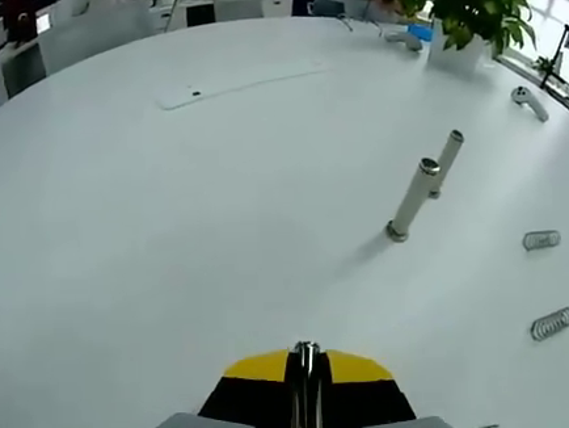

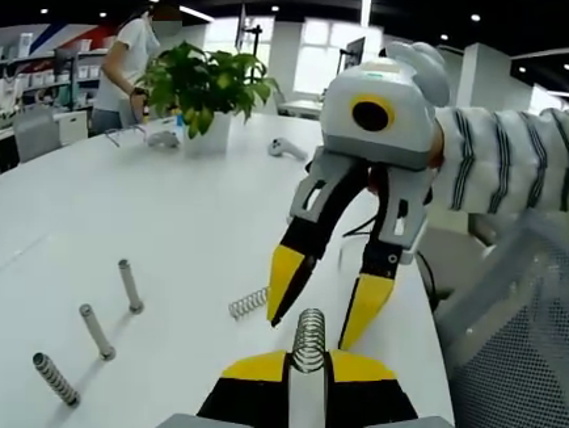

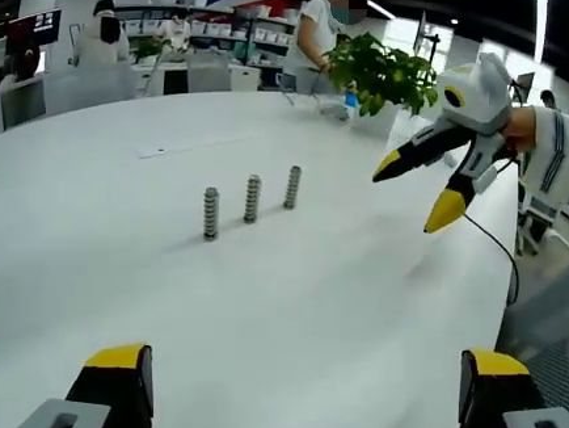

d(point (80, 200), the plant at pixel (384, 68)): 80.2 cm
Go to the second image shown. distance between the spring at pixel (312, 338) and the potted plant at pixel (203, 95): 68.9 cm
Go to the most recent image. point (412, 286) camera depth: 27.5 cm
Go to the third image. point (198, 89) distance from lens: 213.4 cm
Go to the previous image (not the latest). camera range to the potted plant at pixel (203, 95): 66.0 cm
